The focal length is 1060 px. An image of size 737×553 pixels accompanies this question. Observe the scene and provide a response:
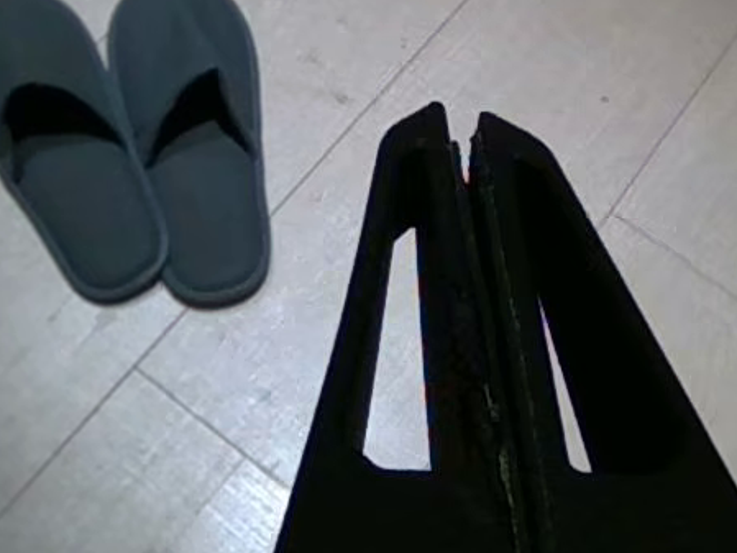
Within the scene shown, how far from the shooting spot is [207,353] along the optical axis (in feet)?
2.441

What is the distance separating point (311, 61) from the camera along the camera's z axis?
0.835m

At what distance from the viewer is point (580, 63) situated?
2.814ft

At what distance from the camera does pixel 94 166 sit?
76.6 centimetres

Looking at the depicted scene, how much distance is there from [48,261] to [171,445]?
16.0 centimetres

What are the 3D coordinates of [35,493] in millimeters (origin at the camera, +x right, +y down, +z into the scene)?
(-215, 138, 700)

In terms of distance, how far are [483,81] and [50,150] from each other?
34.0 centimetres

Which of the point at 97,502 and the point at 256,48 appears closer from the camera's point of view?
the point at 97,502

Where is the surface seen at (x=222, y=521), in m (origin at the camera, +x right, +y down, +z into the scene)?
(-0.094, 0.157, 0.705)

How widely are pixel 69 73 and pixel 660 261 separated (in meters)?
0.466

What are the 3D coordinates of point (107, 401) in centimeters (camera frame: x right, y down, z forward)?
(-17.5, 8.3, 72.6)

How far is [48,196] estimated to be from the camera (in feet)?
2.497

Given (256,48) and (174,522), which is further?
(256,48)

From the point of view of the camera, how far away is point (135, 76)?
0.791 m

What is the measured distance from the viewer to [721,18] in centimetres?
88.7

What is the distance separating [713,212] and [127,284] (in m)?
0.448

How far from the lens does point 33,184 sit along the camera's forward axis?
2.505 feet

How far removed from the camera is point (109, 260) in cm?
75.1

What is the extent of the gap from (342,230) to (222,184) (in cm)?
9.4

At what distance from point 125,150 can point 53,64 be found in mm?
83
